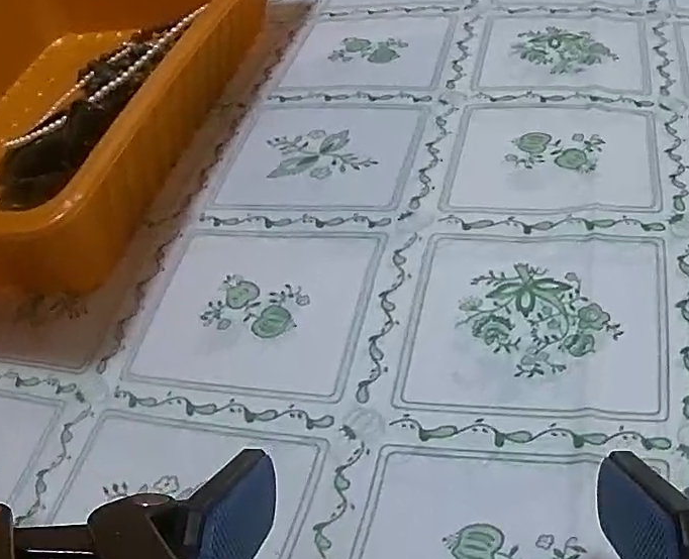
Input: What distance separates the point at (x=172, y=14) from the camera? Give it in centimeters. No need to be exact.
Output: Around 44 centimeters.
Input: What distance separates the point at (x=140, y=310) from the camera? Give it in centimeters. No need to be exact.
Output: Around 28 centimeters.
Input: What distance separates the point at (x=40, y=146) from the camera? Give it in centimeters. No need to be exact.
Output: Around 30 centimeters.
Input: What distance separates the point at (x=506, y=358) from the camera? Give it in centimeters. No need to be exact.
Output: Around 23 centimeters.
Input: What distance separates the point at (x=499, y=320) from the camera? Give it in centimeters. No need to be exact.
Output: Around 24 centimeters.
Input: What distance separates the point at (x=149, y=214) from the camera? Give it in centimeters. No need to be exact.
Output: Around 32 centimeters.
